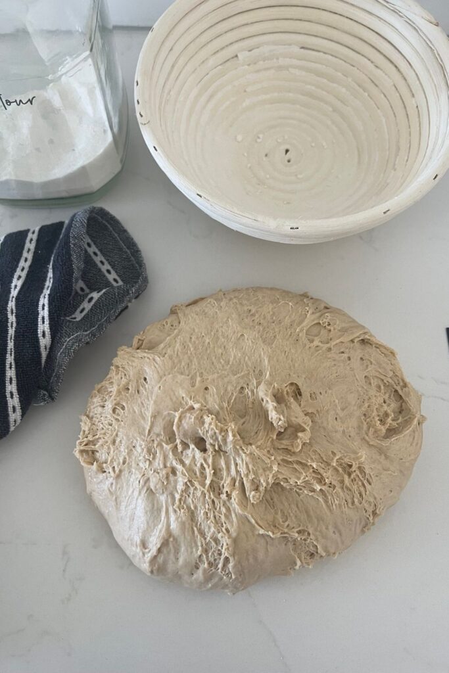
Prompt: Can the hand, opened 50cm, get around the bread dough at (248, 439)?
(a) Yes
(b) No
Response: a

